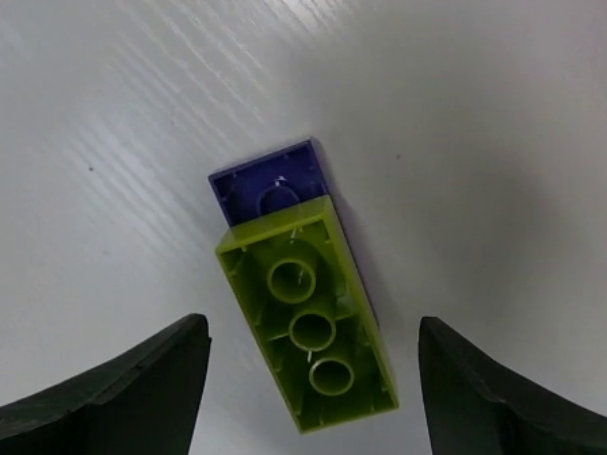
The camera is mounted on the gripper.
Query: what depth is the spot at 60,118 at
Answer in a sentence.
Result: The spot at 60,118 sits about 16.6cm away.
Query: Camera-to-spot at 263,80 range? Tell me briefly.
Result: Somewhere near 15.7cm.
Query: Can you tell how far the spot at 381,167 is from the camera? Tell me briefly.
Result: Looks like 16.3cm.
